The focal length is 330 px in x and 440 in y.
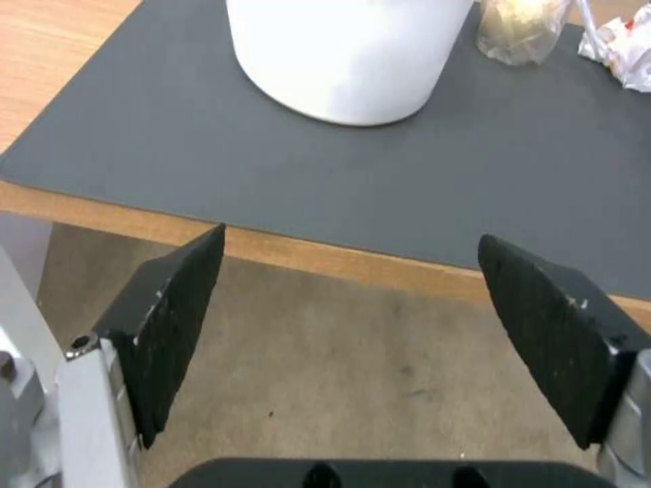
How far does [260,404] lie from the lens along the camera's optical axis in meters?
0.856

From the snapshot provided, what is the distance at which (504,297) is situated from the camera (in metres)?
0.112

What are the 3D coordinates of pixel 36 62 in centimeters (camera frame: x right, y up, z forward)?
(-21.4, 10.3, 24.6)

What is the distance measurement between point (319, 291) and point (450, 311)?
445 mm

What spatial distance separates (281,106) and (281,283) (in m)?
0.823

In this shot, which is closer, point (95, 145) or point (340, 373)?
point (95, 145)

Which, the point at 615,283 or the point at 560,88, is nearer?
the point at 615,283

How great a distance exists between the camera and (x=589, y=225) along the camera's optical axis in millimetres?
239

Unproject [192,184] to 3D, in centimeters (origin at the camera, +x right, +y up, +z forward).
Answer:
(-8.1, 2.9, 20.5)

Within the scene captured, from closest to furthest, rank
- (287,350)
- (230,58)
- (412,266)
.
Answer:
(412,266) → (230,58) → (287,350)

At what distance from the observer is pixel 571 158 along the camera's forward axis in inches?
11.15

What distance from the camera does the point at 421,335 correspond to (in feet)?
3.400

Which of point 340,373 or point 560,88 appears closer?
point 560,88

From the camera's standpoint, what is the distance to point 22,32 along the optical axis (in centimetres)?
26.3

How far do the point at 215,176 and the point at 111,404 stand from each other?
0.524 ft

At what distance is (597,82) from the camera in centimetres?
37.7

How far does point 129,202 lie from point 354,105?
6.15 inches

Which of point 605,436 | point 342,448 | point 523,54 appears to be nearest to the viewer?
point 605,436

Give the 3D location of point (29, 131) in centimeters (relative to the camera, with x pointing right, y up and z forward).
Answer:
(-18.3, 5.4, 20.6)

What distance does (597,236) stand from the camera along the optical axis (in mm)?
234

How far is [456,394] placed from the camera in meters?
0.950

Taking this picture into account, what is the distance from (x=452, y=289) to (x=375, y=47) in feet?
0.418

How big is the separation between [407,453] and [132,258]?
0.898 m
